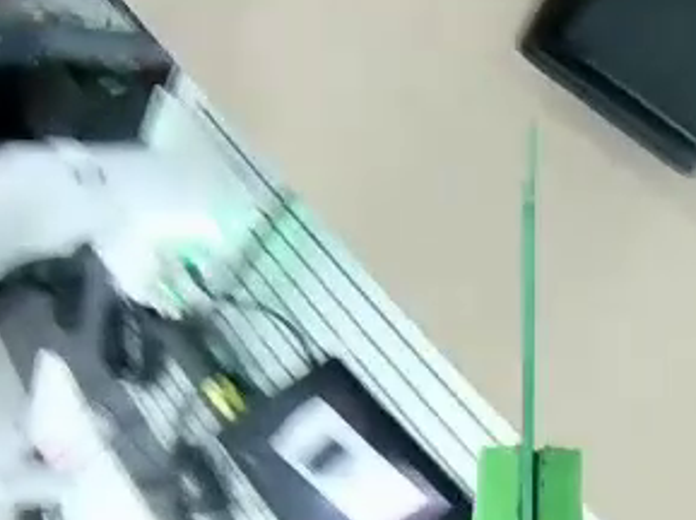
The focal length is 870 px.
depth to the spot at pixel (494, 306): 21.8 in
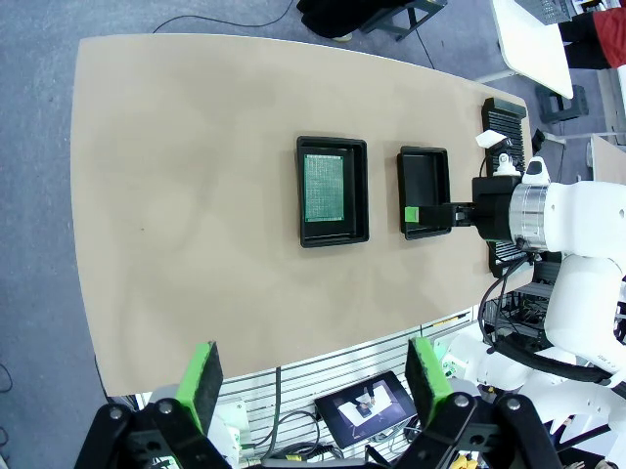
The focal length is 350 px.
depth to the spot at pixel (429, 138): 29.1 in
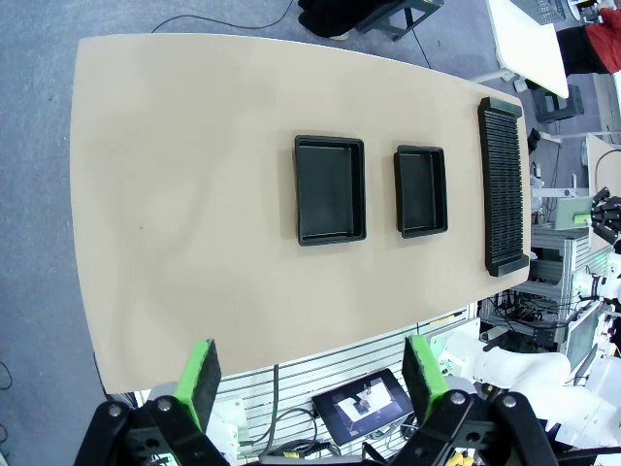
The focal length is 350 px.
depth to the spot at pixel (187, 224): 20.8 in
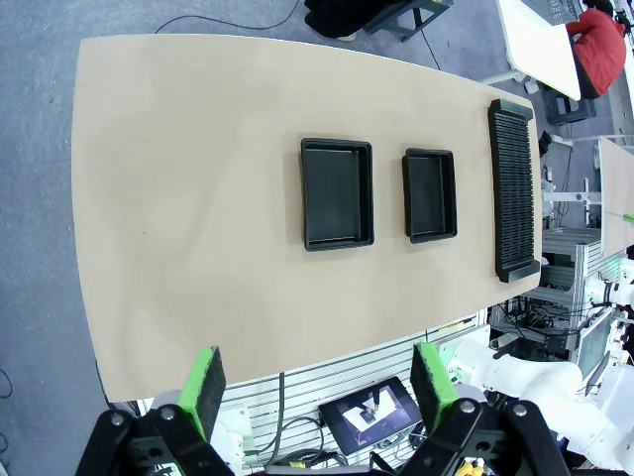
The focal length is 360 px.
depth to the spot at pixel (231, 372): 22.6 in
